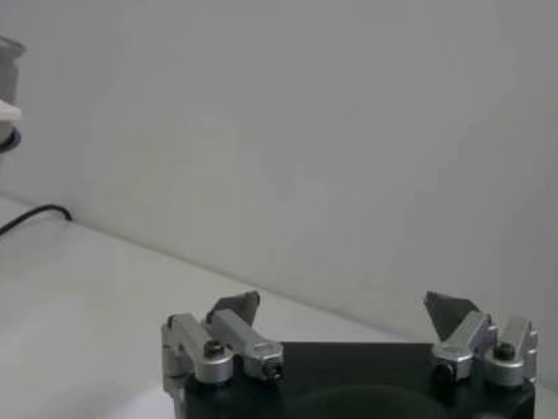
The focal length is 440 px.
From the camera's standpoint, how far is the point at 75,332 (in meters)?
0.40

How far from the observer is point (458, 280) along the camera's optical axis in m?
0.46

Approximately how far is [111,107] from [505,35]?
17.95 inches

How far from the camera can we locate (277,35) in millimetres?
473

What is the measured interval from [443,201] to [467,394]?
1.106ft

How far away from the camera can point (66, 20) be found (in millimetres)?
560

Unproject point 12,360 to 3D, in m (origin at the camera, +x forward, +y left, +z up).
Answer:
(0.353, 0.199, -0.113)

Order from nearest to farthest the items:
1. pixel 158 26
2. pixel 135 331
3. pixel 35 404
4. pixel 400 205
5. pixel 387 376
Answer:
pixel 387 376 → pixel 35 404 → pixel 135 331 → pixel 400 205 → pixel 158 26

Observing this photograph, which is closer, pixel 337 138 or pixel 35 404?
pixel 35 404

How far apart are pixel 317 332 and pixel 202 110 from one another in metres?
0.28

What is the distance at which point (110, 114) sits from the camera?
1.852ft

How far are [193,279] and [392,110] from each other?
0.986ft

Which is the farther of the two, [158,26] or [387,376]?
[158,26]

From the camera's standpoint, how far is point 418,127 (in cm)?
43.9

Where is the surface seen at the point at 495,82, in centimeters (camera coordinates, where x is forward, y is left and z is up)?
(40.4, -21.1, 12.4)

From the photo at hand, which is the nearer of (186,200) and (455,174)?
(455,174)

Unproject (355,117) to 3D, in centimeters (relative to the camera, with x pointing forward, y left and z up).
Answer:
(45.9, -8.2, 9.8)

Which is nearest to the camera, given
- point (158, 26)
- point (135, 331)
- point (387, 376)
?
point (387, 376)

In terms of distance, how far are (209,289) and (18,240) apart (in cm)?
22.9

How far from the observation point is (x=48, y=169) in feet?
2.01

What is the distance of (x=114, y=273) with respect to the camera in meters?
0.51

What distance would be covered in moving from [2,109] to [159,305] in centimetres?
25.9

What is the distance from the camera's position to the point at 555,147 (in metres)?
0.40
